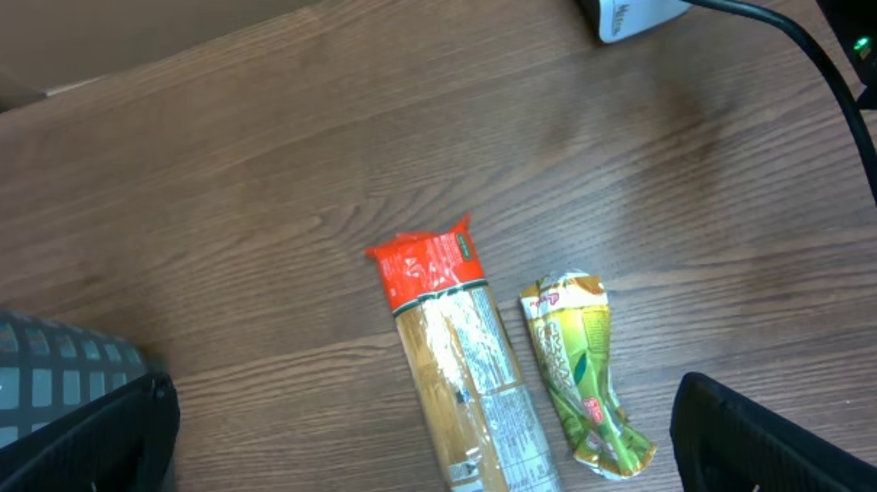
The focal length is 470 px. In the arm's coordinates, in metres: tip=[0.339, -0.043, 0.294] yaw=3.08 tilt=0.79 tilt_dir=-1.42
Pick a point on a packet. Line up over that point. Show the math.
Packet: pixel (484, 425)
Spot straight below the gripper: (492, 387)
Offset right in the picture ≈ -0.006 m
Offset up in the picture ≈ -0.026 m
Picture right, in the arm's axes = (cos(yaw), sin(yaw)) = (cos(3.08), sin(3.08)) = (-0.998, 0.062)
Picture up, in the arm's axes = (-sin(yaw), cos(yaw)) = (-0.062, -0.998)
Move = offset right × picture right + offset up × picture up = -0.006 × (-0.998, 0.062) + (-0.026) × (-0.062, -0.998) = (0.008, 0.026) m
Target = tip + move = (0.339, -0.043) + (0.008, 0.026) = (0.347, -0.017) m
Distance to move = √(0.008² + 0.026²) = 0.027 m
Lined up already (within 0.02 m)? 0.027 ≥ 0.02, so no
